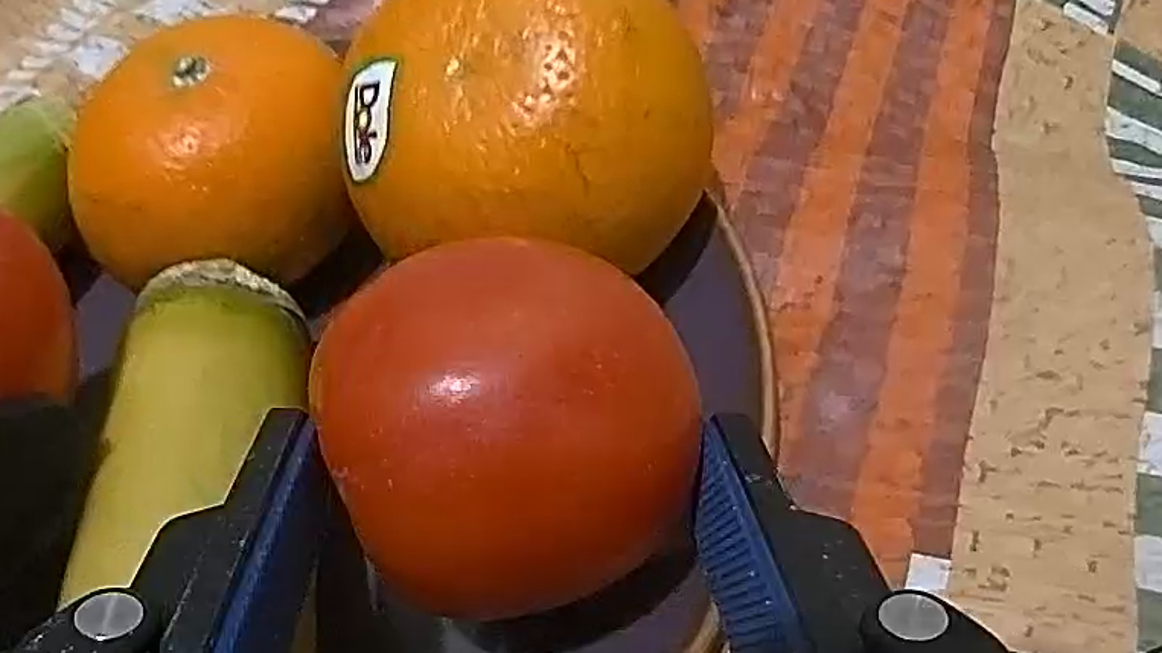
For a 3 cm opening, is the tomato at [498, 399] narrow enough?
No
